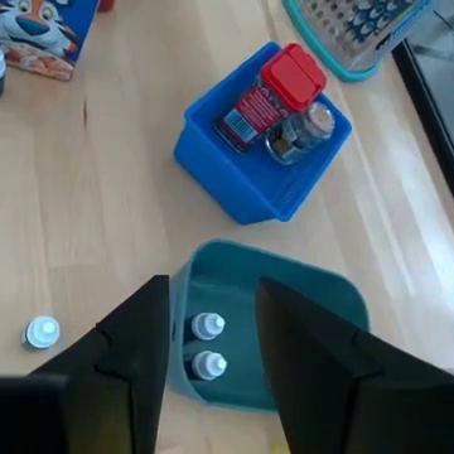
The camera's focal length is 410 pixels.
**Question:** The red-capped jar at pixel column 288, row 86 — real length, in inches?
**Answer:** ~3.9 in.

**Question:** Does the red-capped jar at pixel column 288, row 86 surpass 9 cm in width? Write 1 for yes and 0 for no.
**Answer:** 0

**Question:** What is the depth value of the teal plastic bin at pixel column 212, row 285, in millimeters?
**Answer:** ~322 mm.

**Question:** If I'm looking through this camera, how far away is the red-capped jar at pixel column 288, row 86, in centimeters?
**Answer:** ~32.3 cm.

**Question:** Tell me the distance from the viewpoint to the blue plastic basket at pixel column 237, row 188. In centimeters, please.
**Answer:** ~31.9 cm.

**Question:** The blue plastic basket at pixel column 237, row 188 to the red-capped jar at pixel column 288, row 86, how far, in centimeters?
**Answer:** ~9.1 cm.

